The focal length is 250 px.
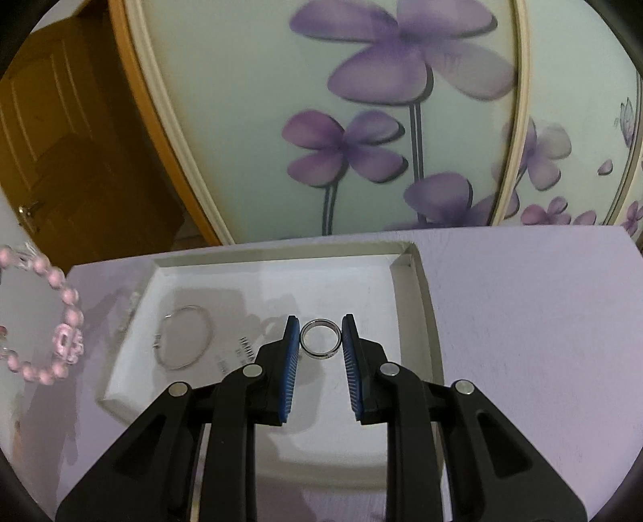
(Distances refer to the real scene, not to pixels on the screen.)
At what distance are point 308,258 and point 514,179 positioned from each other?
0.621 m

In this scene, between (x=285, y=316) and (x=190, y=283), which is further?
(x=190, y=283)

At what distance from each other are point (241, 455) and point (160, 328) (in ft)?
0.748

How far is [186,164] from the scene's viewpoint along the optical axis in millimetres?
529

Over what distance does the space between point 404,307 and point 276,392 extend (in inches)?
5.74

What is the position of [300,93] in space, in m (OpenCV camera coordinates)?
(-0.040, -0.342, 0.421)

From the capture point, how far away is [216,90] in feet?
1.341

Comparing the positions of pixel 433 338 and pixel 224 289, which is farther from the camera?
pixel 224 289

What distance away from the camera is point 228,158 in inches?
21.25

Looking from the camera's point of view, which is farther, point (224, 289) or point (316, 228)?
point (316, 228)

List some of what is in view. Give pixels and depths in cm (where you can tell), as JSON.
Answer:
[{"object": "silver ring", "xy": [320, 338]}, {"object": "shallow white tray", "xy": [418, 304], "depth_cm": 18.3}, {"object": "lilac table", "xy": [542, 304]}, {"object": "thin wire bangle", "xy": [185, 337]}]

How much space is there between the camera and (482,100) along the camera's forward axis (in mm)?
369

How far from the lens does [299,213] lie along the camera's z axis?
2.160 feet

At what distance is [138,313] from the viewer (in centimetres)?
22.2

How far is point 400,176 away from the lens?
0.552 metres

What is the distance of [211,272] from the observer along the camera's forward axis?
0.251m

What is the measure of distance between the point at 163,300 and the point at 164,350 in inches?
2.59

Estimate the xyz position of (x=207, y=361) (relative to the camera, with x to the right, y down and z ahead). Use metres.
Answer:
(-0.097, 0.086, 0.184)
